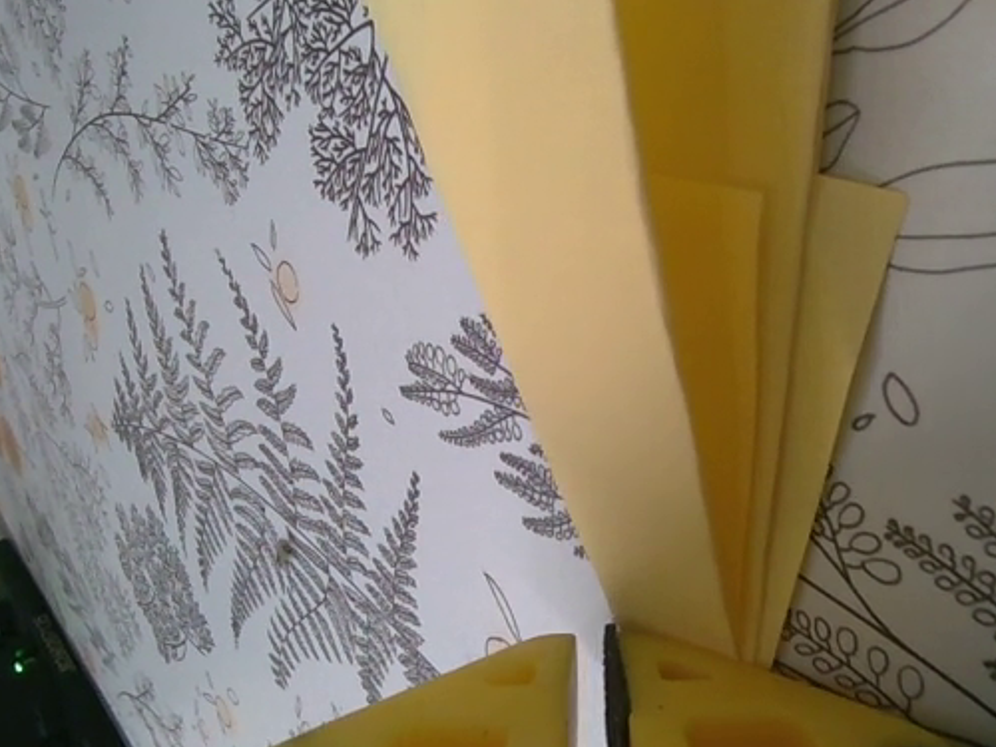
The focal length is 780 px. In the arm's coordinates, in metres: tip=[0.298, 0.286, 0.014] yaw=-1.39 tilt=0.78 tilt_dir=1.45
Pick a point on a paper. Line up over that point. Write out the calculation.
Paper: at (546, 192)
Spot straight below the gripper: (618, 653)
Error right in the picture ~ -0.001 m
Error up in the picture ~ 0.056 m
Picture right, in the arm's axes = (cos(yaw), sin(yaw)) = (cos(-1.39), sin(-1.39)) = (0.180, -0.984)
Picture up, in the arm's axes = (-sin(yaw), cos(yaw)) = (0.984, 0.180)
Move = error right * picture right + error up * picture up = -0.001 * (0.180, -0.984) + 0.056 * (0.984, 0.180) = (0.055, 0.011) m
New position = tip + move = (0.298, 0.286) + (0.055, 0.011) = (0.353, 0.297) m
Length of the move = sqrt(0.055**2 + 0.011**2) = 0.056 m
Lined up to begin with (within 0.02 m)? 0.056 >= 0.02, so no
